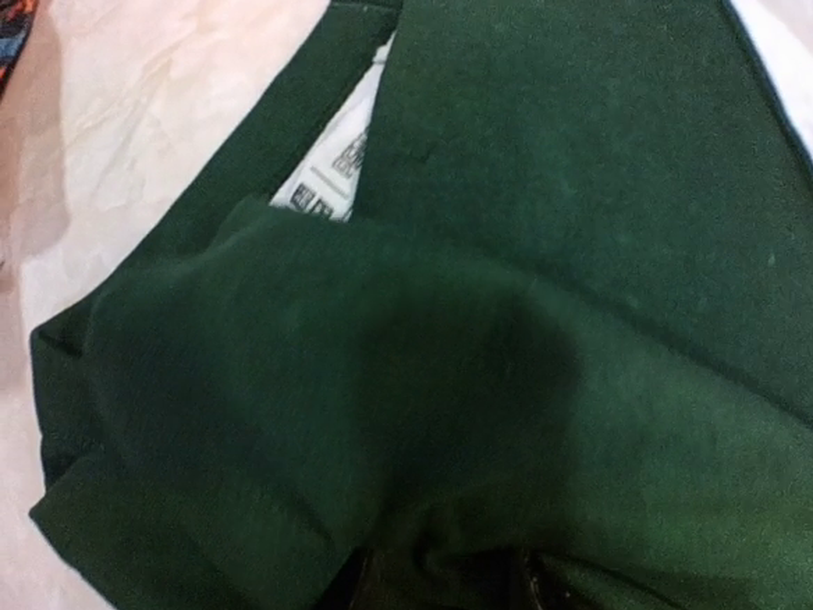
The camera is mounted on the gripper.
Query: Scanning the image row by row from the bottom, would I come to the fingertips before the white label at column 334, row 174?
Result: yes
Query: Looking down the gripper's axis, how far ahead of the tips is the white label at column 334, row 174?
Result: 56 mm
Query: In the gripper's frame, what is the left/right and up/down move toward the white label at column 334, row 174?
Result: left 27 mm / up 74 mm
